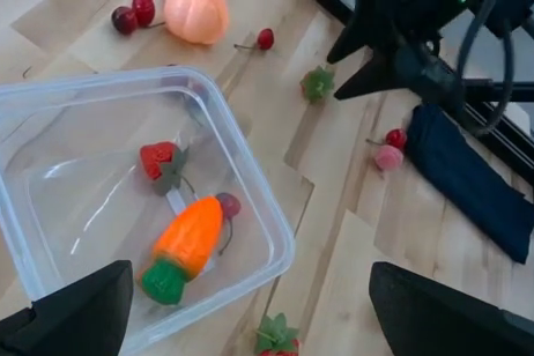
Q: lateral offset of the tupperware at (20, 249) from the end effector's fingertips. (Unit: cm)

12.8 cm left.

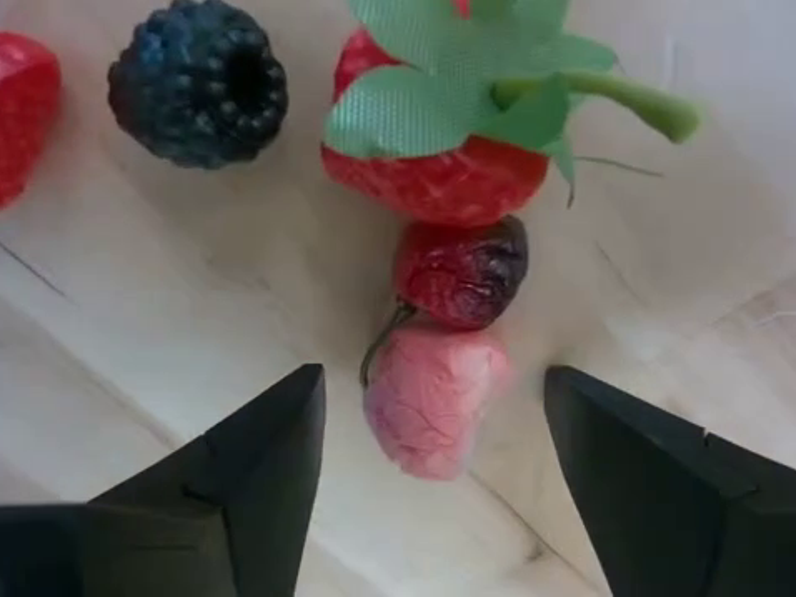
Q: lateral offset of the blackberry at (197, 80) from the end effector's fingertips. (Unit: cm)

4.1 cm left.

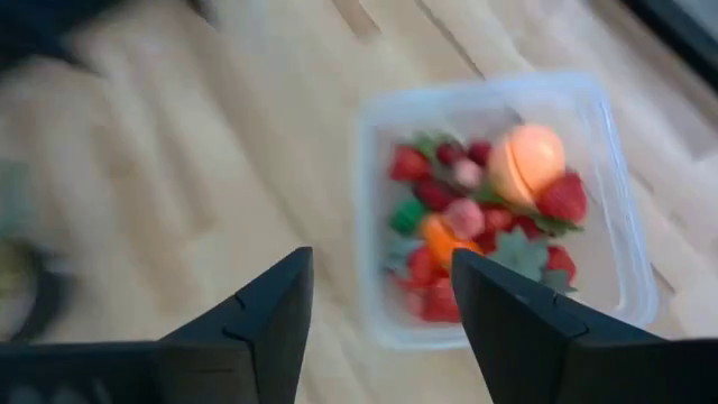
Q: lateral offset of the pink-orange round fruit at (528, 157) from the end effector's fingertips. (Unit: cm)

11.2 cm right.

